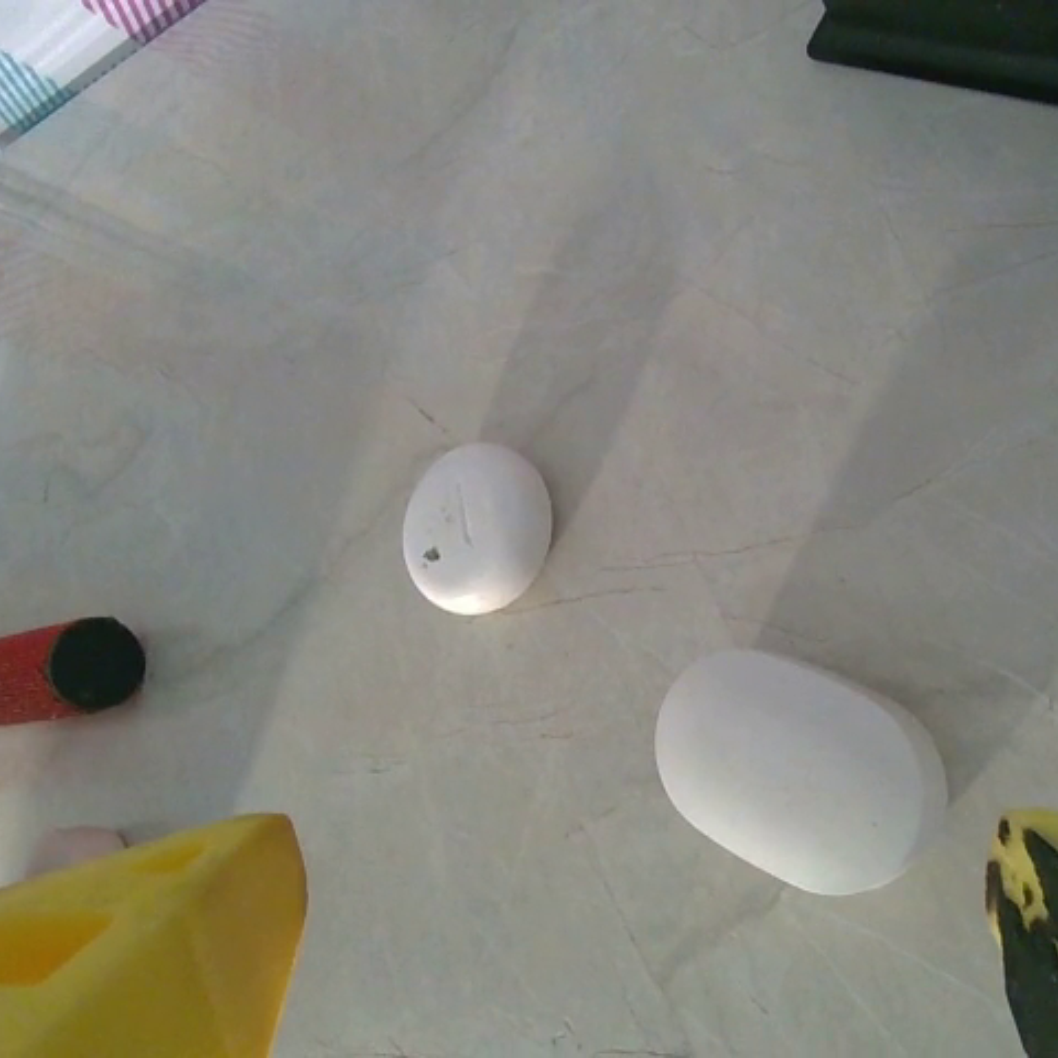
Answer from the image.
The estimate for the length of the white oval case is 6.0 cm.
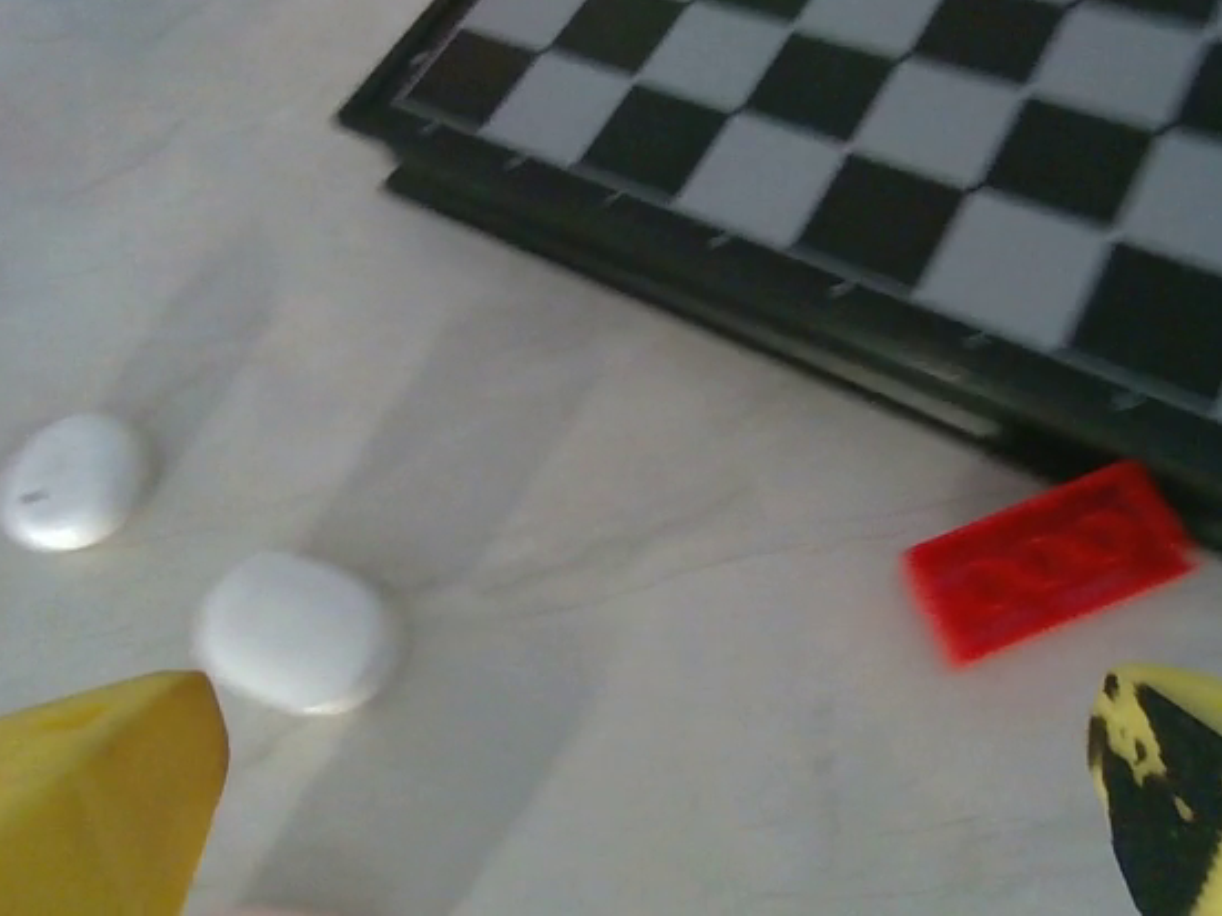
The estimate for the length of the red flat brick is 7.1 cm.
